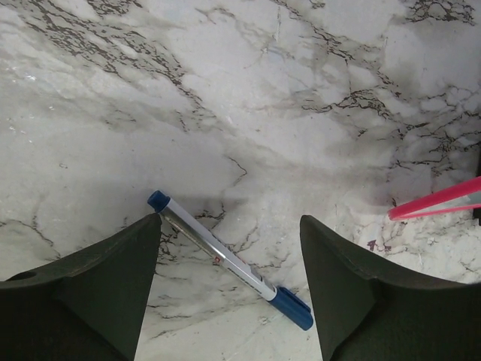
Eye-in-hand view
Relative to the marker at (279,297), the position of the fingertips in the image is higher.
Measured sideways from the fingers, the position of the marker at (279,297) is 3.1 centimetres to the right.
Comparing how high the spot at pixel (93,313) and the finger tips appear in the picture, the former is lower.
